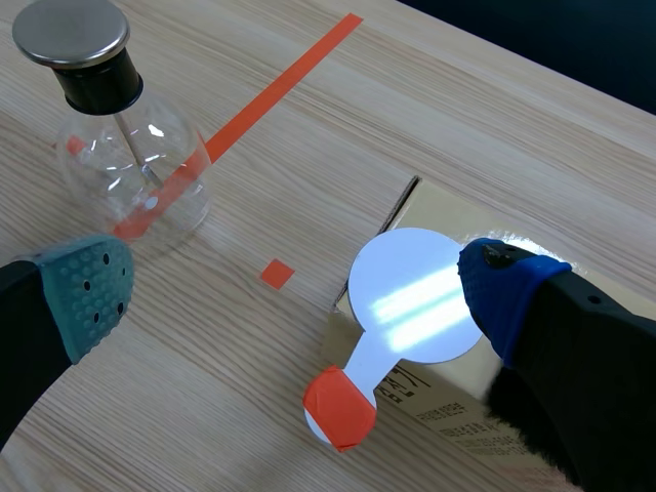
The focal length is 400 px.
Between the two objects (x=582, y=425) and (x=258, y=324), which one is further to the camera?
(x=258, y=324)

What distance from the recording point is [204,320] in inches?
11.14

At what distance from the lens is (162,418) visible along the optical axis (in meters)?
0.250

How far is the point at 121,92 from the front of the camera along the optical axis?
211 millimetres

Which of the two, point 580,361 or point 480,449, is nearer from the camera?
point 580,361

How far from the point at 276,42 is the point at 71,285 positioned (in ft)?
1.378

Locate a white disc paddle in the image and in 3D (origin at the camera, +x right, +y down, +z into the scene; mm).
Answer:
(410, 308), at (36, 30, 189)

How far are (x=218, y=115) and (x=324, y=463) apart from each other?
0.307m

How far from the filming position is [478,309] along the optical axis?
0.344 ft

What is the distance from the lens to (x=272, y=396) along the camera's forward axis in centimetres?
26.3

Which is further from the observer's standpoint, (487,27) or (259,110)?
(487,27)

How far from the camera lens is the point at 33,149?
13.42 inches

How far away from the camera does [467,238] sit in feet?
0.694

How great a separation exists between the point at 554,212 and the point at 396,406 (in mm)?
225

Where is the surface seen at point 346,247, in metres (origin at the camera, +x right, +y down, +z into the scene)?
(0.010, 0.003, 0.321)

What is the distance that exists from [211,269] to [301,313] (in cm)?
7.6

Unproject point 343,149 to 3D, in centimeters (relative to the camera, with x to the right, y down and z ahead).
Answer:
(0.9, -8.7, 37.0)

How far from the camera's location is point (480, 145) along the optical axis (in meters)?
0.388
